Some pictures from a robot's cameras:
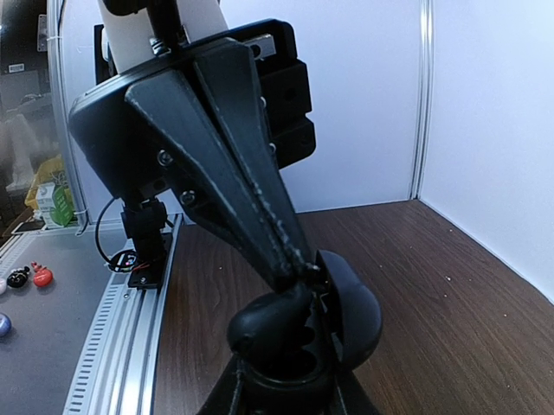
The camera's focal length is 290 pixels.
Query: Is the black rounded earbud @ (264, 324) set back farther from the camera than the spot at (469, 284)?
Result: no
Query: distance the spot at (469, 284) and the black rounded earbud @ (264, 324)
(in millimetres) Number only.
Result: 561
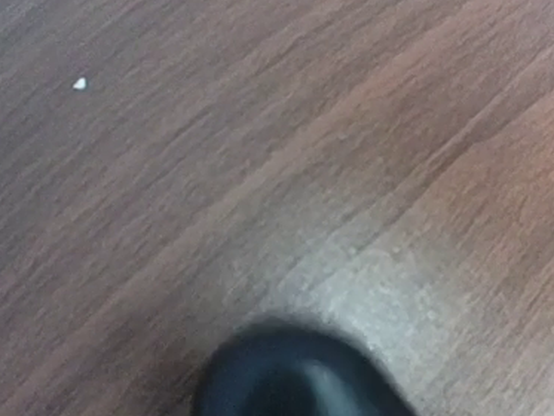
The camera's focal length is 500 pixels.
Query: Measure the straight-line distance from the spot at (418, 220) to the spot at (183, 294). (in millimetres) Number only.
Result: 58
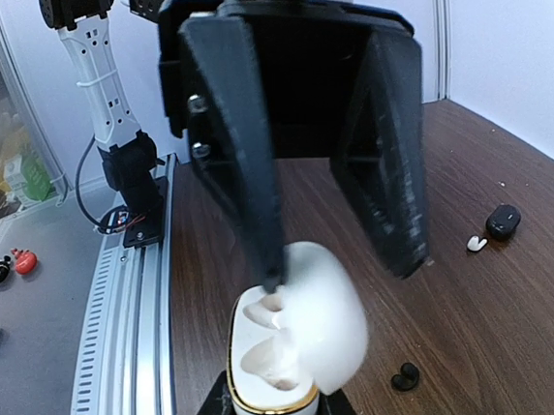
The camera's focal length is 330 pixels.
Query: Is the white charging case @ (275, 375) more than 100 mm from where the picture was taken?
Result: no
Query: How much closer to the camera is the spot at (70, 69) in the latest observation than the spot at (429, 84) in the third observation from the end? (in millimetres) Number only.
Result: 192
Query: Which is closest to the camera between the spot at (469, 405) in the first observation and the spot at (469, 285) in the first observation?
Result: spot at (469, 405) in the first observation
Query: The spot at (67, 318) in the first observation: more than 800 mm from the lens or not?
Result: no
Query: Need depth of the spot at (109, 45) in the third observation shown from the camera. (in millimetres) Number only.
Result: 367
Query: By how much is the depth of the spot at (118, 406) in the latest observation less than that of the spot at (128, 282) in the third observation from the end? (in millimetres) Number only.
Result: 225
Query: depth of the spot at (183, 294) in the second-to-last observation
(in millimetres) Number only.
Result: 112
